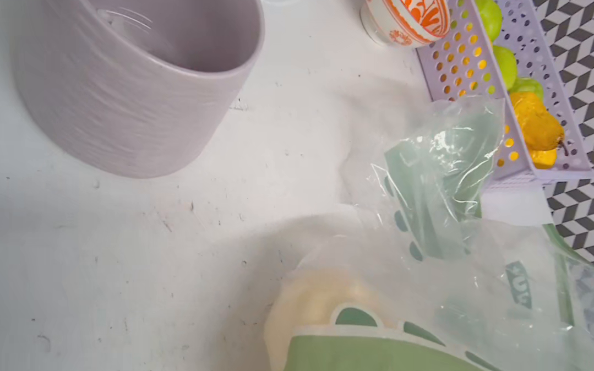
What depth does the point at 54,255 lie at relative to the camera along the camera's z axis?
17.3cm

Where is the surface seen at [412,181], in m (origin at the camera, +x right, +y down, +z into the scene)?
(0.112, -0.002, 0.367)

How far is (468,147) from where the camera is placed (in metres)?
0.37

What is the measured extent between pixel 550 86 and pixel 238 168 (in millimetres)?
545

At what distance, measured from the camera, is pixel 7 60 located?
19.3cm

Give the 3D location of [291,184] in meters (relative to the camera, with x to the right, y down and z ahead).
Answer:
(-0.004, 0.001, 0.286)

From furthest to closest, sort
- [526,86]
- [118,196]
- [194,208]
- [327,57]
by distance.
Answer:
[526,86] → [327,57] → [194,208] → [118,196]

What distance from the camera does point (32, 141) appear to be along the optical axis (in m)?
0.19

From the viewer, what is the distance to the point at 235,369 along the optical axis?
8.14 inches

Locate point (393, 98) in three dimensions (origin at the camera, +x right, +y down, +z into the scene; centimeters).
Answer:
(10.6, -8.6, 42.4)

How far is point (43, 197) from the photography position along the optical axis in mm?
179

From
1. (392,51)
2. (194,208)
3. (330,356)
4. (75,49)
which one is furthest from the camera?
(392,51)

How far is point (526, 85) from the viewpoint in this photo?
530 mm

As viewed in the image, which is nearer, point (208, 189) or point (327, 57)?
point (208, 189)

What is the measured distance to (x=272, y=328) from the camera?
20.3 cm

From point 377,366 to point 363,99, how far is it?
27.4cm

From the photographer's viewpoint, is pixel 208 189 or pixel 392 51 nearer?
pixel 208 189

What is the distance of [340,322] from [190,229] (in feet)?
0.34

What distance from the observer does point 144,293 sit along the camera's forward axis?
192 millimetres

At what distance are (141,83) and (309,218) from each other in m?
0.17

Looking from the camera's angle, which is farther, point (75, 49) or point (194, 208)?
point (194, 208)

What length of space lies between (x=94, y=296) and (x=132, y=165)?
67mm

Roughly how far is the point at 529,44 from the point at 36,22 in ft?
2.16
